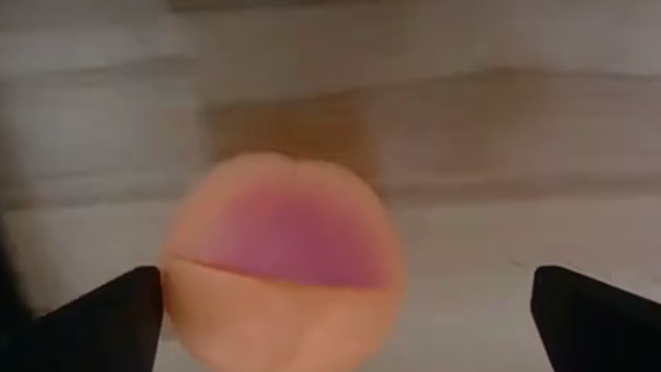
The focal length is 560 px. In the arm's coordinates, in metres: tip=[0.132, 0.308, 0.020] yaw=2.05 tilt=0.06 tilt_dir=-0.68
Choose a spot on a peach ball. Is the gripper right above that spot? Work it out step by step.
Peach ball: pixel (280, 258)
Where the gripper would land: (352, 297)
Gap right in the image ≈ -0.014 m
Gap up in the image ≈ 0.008 m
Image right, in the arm's axes = (cos(yaw), sin(yaw)) = (cos(2.05), sin(2.05)) = (-0.461, 0.887)
Image up, in the arm's axes = (-sin(yaw), cos(yaw)) = (-0.887, -0.461)
Move = gap right · image right + gap up · image up = -0.014 · (-0.461, 0.887) + 0.008 · (-0.887, -0.461) = (-0.001, -0.016) m
New position = tip + move = (0.132, 0.308) + (-0.001, -0.016) = (0.131, 0.292) m
Length of the move = √((-0.001)² + (-0.016)²) = 0.016 m
Lined up (within 0.02 m)? 0.016 < 0.02, so yes
